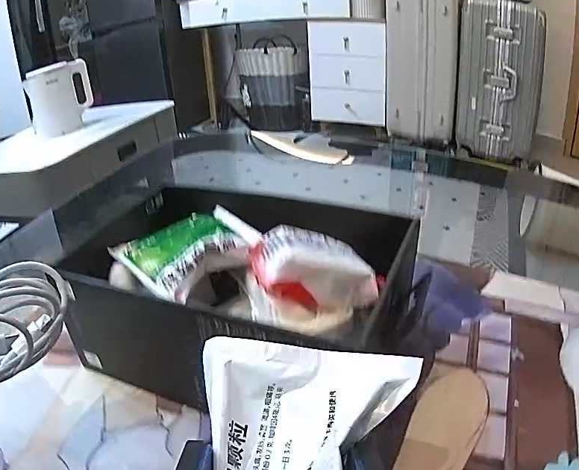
- Could you estimate how far the surface at (99, 282) is from the camera in metres? Roughly is fine.
- Estimated at 0.2 m.
- Find out if the surface at (176, 98) is farther than 0.98 m from the camera
- Yes
- Where along the depth axis is the surface at (470, 453), counting from the camera in metres? Roughly is fine.
- 0.2 m.
- Please verify whether the lens is less than 1 m from the surface at (231, 46).
- No
- The surface at (154, 121) and the surface at (463, 134): how much farther off is the second one in metres? Roughly is fine.
- Looks like 0.5 m.
- What depth does the camera see the surface at (342, 456) at in metres? Roughly is fine.
- 0.1 m, roughly.
